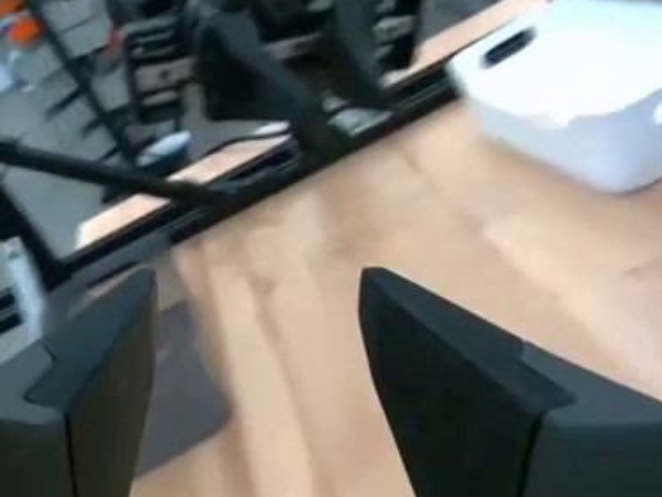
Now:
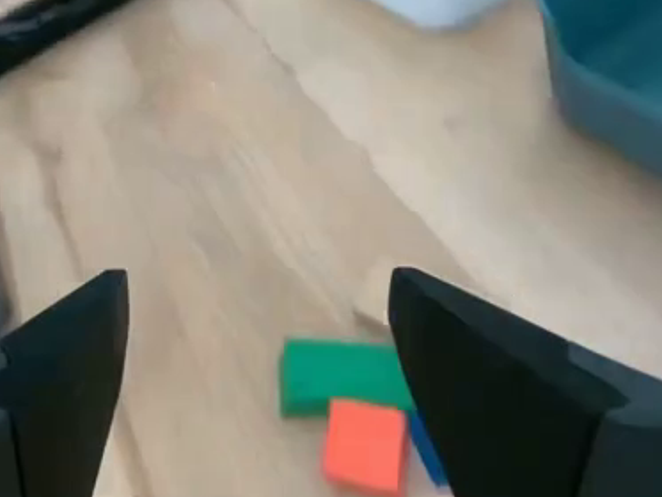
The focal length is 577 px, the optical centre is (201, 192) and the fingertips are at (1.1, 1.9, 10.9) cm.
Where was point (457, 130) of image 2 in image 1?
[642, 279]
